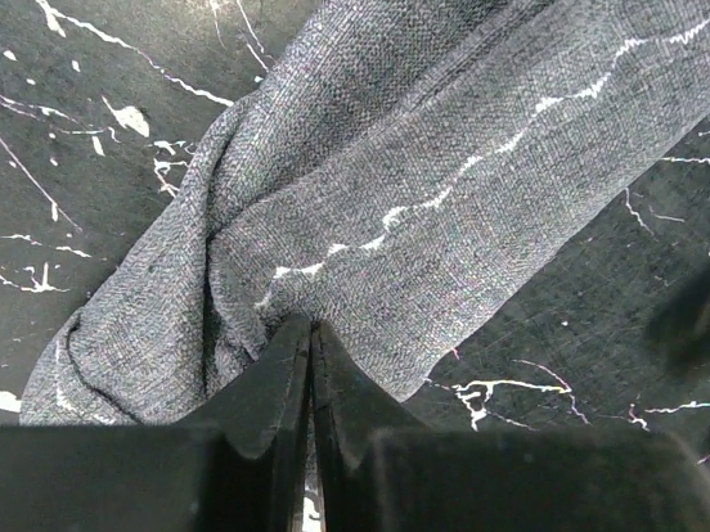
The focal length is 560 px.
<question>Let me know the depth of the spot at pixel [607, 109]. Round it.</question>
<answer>around 0.13 meters</answer>
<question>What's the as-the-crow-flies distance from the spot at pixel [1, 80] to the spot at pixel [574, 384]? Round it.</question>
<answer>around 0.19 meters</answer>
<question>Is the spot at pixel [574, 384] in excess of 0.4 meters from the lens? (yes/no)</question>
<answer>no</answer>
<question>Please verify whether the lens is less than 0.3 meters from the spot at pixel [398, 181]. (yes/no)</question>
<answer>yes</answer>
